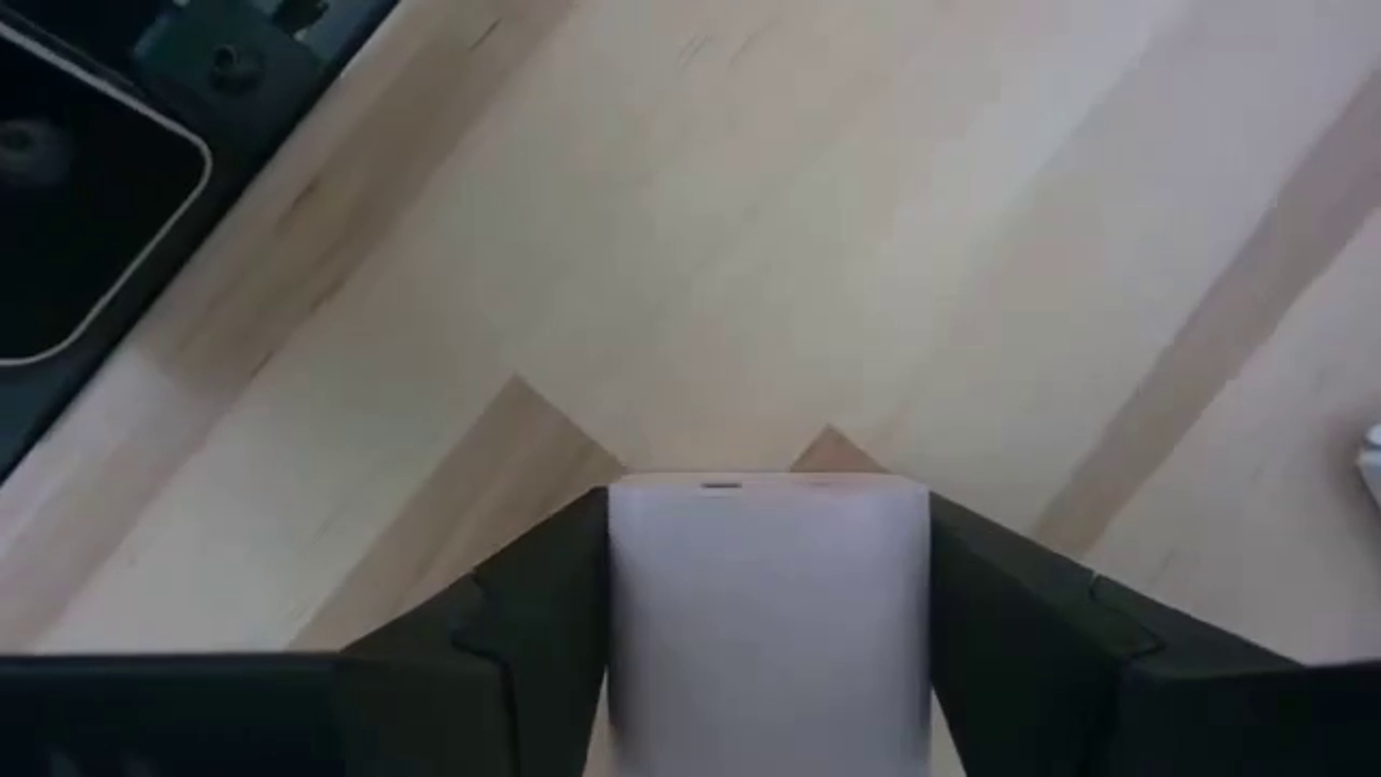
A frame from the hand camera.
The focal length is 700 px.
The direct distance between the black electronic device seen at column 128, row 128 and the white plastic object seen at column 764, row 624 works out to 103 millimeters.
